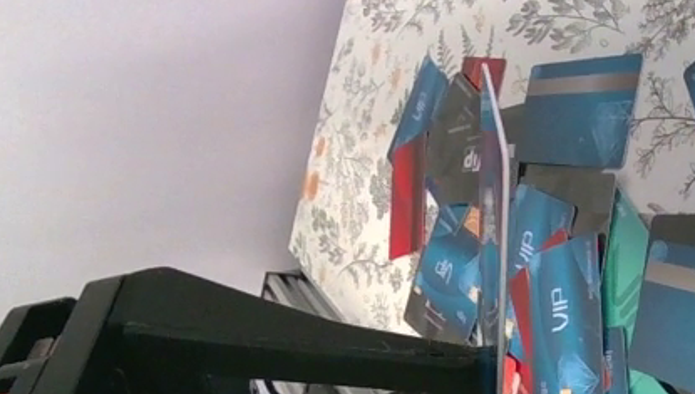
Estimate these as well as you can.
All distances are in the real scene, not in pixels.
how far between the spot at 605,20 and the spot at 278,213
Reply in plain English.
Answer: Somewhere around 50.7 centimetres.
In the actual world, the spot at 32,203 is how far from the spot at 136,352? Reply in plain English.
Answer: About 62.0 centimetres apart.
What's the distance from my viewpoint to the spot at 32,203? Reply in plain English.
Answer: Maybe 72.5 centimetres.
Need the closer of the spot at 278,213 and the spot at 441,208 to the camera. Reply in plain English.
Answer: The spot at 441,208 is closest.
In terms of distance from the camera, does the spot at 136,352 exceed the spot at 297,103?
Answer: no
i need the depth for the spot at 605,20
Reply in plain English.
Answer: Roughly 34.7 centimetres from the viewpoint.
